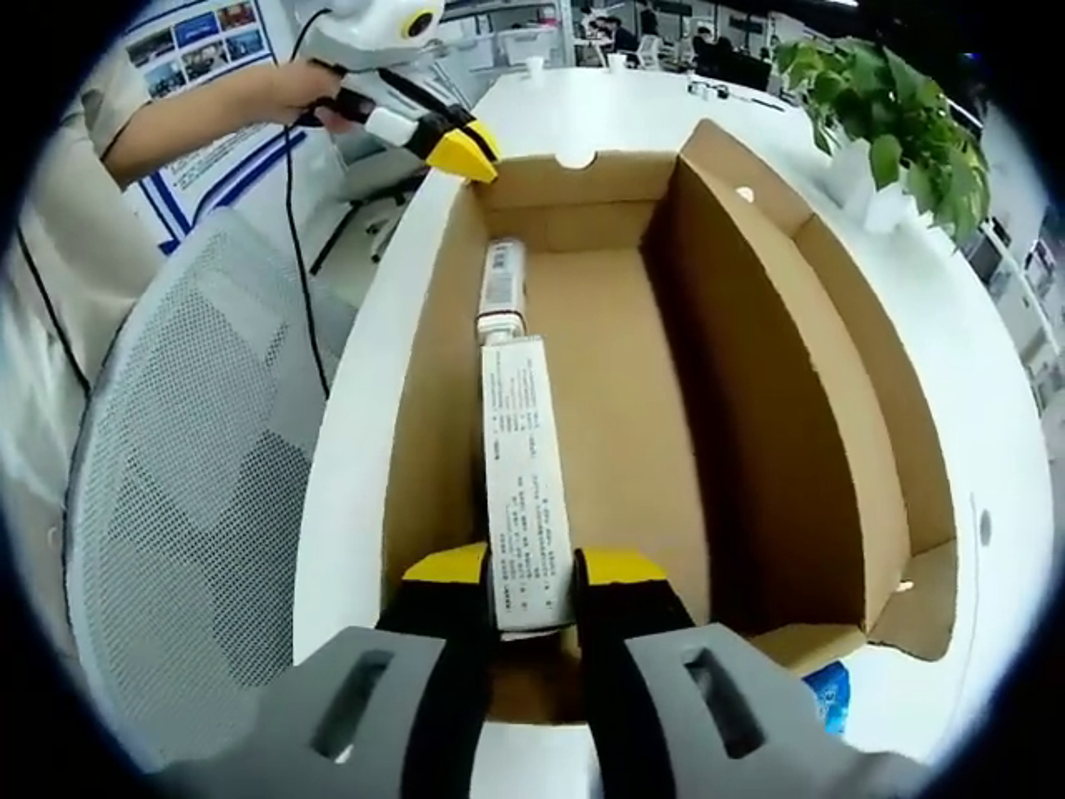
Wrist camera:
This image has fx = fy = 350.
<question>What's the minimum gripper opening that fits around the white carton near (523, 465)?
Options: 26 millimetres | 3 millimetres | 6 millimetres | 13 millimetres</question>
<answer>26 millimetres</answer>
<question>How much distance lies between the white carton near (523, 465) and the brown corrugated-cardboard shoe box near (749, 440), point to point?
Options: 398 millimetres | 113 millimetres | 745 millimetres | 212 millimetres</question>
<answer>113 millimetres</answer>
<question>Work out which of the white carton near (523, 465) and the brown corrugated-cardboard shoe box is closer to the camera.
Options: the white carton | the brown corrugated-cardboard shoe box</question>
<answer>the white carton</answer>
